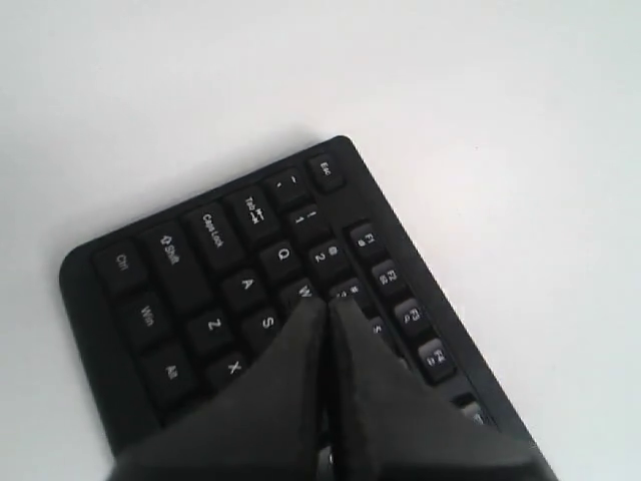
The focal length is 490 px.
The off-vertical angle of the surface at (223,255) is 90 deg.
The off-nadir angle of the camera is 19 deg.
